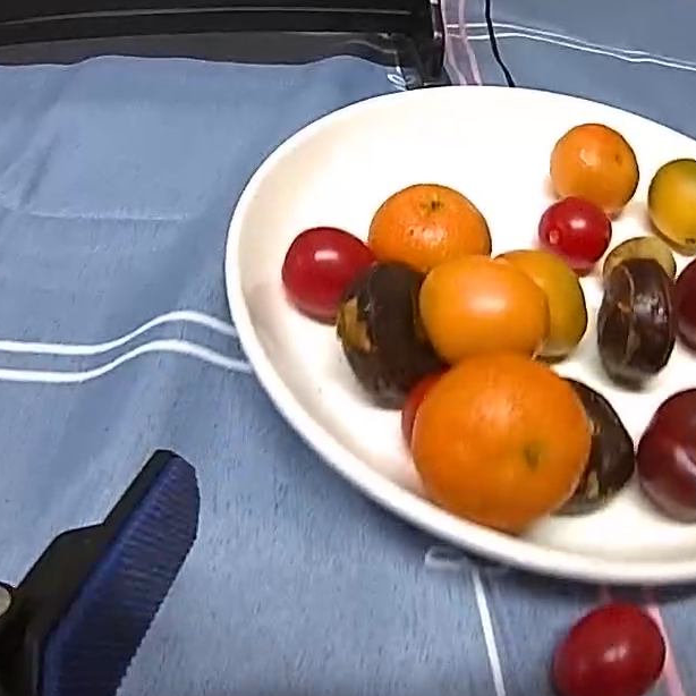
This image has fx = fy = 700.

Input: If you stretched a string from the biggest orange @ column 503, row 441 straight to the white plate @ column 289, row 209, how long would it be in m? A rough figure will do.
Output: 0.15
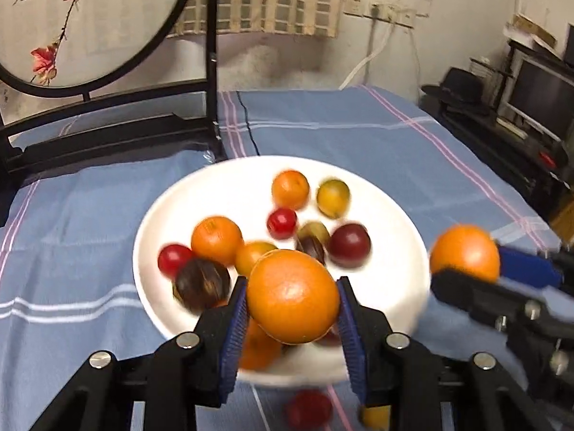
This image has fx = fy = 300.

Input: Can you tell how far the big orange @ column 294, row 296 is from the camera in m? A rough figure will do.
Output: 0.10
